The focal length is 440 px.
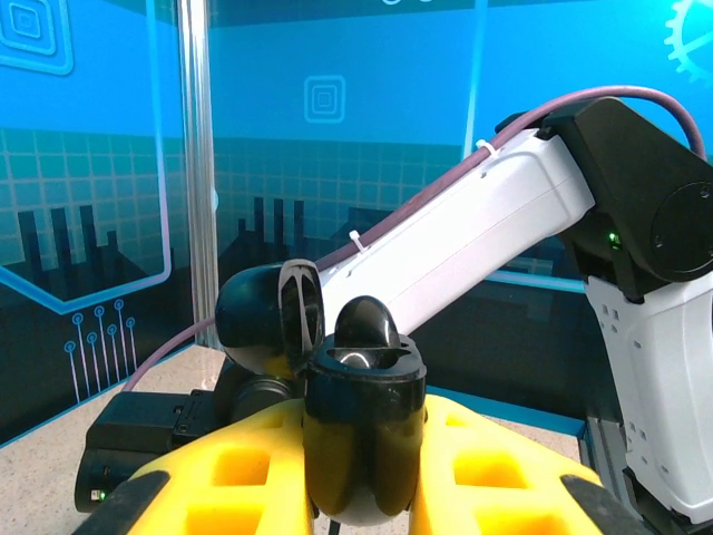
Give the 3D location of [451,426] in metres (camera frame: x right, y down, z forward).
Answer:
(0.018, 0.030, 0.081)

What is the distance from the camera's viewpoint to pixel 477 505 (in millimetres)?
57

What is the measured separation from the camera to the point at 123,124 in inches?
27.32

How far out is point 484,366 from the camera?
72.6 cm

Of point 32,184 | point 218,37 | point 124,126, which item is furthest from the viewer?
point 218,37

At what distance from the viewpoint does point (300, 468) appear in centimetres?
6.5

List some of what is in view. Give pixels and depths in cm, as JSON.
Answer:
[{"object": "open black charging case", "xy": [365, 429], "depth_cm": 6.4}]

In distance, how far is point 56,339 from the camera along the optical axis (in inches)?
25.11

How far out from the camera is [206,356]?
83.0 centimetres

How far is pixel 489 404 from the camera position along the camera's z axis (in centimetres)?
72.3

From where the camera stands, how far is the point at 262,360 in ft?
0.250

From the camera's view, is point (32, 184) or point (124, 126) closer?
point (32, 184)

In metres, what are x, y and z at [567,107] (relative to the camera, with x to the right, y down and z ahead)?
(0.110, -0.083, 0.225)

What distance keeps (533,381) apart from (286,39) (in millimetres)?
700

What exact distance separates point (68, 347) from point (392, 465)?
0.745m

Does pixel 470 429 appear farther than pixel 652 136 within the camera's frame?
No

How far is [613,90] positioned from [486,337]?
518 mm

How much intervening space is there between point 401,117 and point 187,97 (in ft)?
1.320
